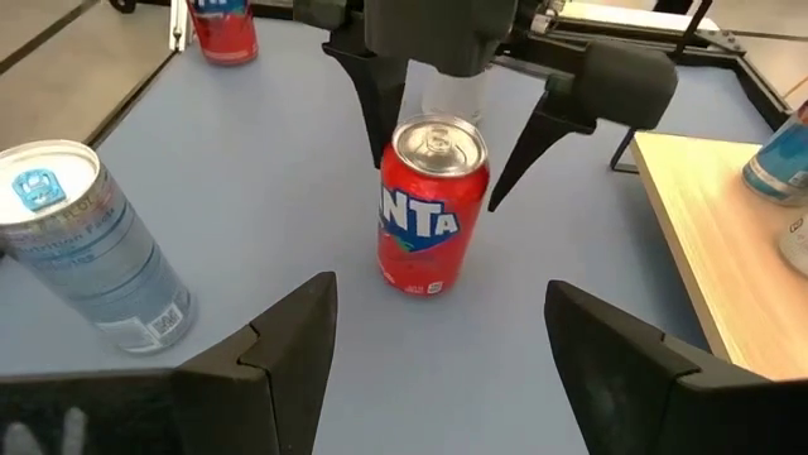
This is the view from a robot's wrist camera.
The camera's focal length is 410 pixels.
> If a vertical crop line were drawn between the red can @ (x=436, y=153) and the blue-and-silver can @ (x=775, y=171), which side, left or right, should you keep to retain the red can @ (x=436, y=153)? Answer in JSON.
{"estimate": "left"}
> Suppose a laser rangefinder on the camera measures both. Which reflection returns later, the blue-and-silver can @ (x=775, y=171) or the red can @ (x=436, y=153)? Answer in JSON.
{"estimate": "the blue-and-silver can"}
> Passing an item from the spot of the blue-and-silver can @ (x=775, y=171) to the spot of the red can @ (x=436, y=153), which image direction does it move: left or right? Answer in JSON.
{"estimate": "left"}
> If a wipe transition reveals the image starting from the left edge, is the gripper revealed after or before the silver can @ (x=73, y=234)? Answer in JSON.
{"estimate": "after"}
